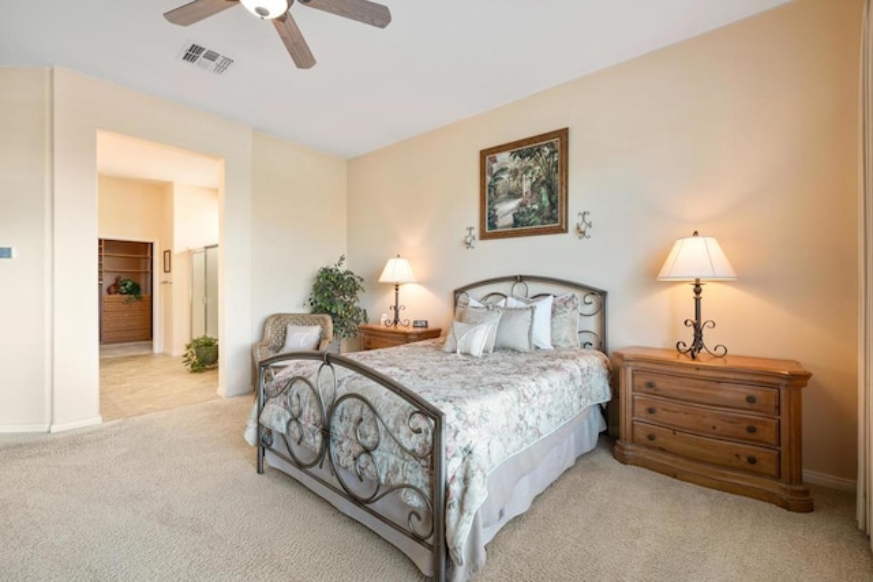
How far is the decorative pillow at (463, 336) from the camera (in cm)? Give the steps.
Endpoints: (445, 341), (486, 341)
True span ~ 32.3 cm
Span in the image = 486 - 445 = 41 px
Focal length ~ 390 px
Distance from the camera = focal length * true span / span in the image = 390 * 32.3 / 41 = 307.2 cm
